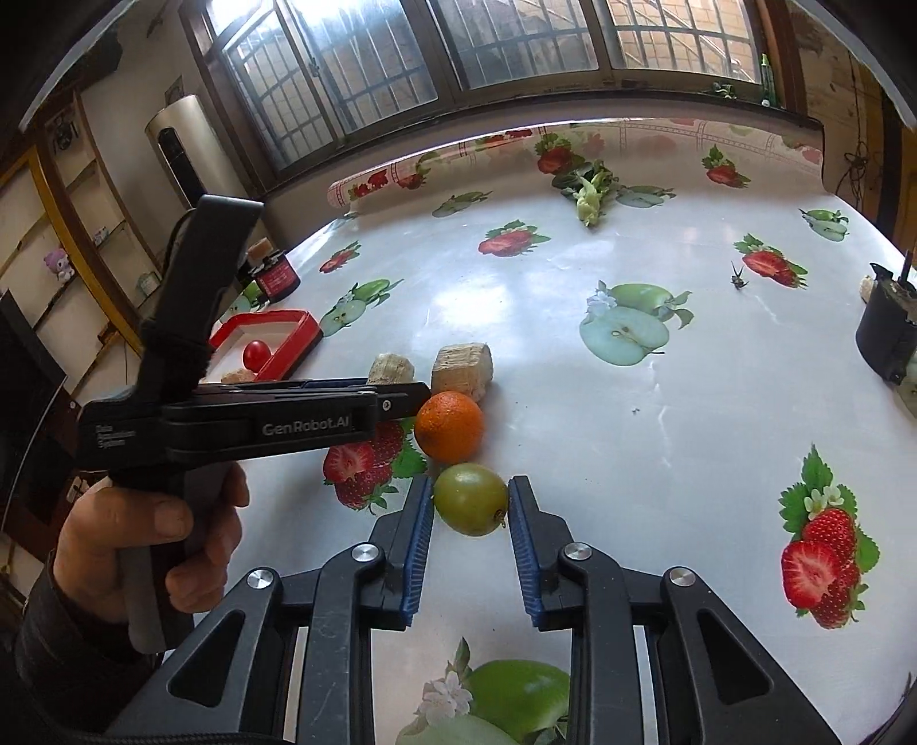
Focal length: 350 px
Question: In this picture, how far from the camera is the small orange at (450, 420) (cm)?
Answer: 17.3 centimeters

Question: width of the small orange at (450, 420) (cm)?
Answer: 3.5 centimeters

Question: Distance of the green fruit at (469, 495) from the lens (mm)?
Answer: 110 millimeters

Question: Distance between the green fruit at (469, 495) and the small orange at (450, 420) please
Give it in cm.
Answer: 6.6 centimeters

